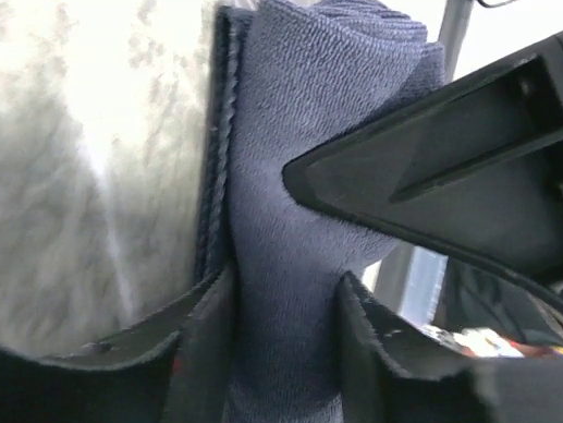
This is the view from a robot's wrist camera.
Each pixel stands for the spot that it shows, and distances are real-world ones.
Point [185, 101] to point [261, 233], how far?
Point [261, 233] lies at a distance from point [185, 101] of about 4 centimetres.

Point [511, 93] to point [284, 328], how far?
Point [284, 328] lies at a distance from point [511, 93] of about 9 centimetres.

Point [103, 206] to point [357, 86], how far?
Point [357, 86] lies at a distance from point [103, 206] of about 7 centimetres.

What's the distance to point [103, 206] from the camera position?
The range from the camera to point [103, 206] is 10 centimetres.

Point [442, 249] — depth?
Looking through the camera, point [442, 249] is about 12 centimetres away.

